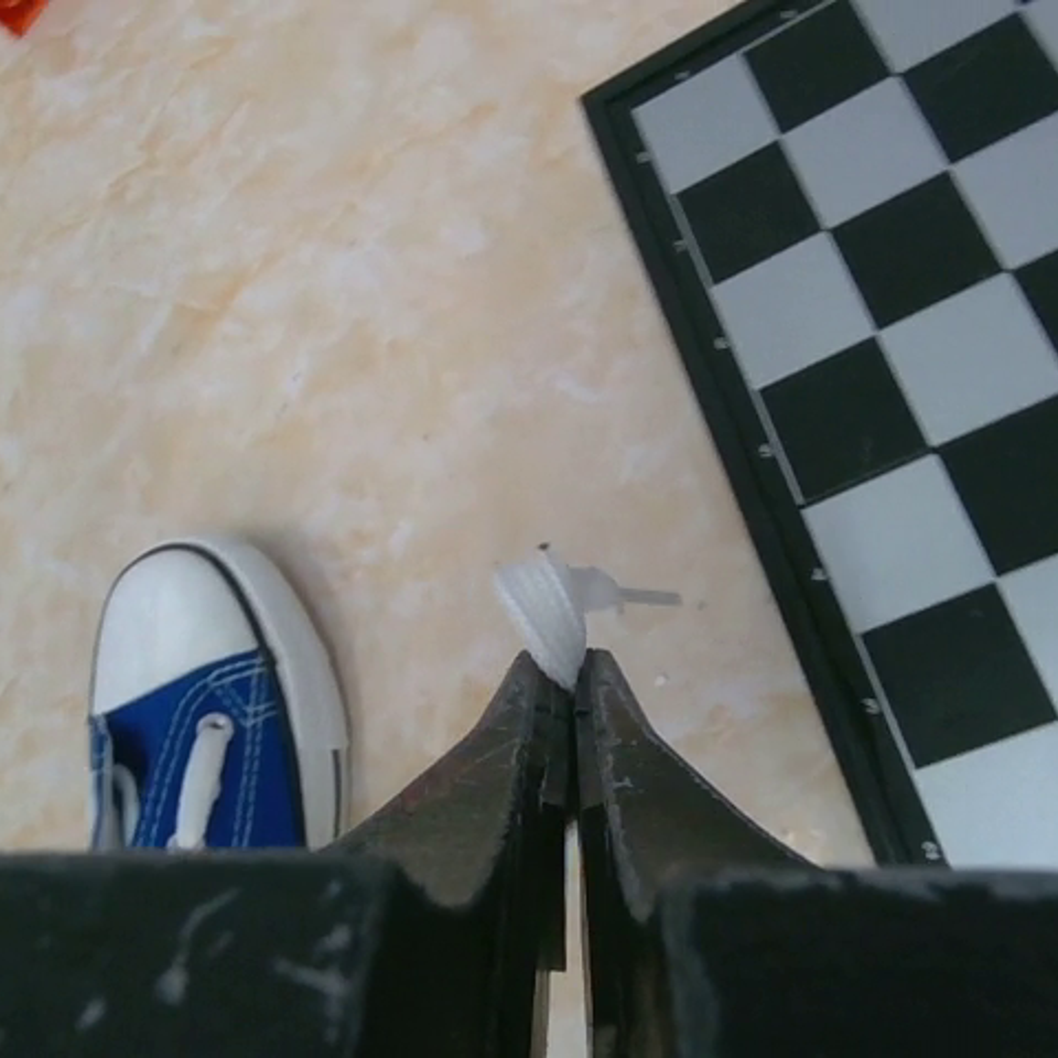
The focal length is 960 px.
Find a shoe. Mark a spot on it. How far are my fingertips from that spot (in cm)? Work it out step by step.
Where the fingertips would meet: at (570, 667), depth ~ 14.9 cm
Shoe: at (214, 704), depth ~ 28.0 cm
Forward = object depth - fingertip depth = 28.0 - 14.9 = 13.1 cm
Right of the fingertips ~ -10.8 cm
Down from the fingertips ~ 2.9 cm
Total distance = sqrt(forward**2 + right**2 + down**2) = sqrt(13.1**2 + (-10.8)**2 + 2.9**2) = 17.2 cm
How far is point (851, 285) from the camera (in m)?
0.261
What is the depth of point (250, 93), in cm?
40.4
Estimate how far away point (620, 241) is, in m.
0.317
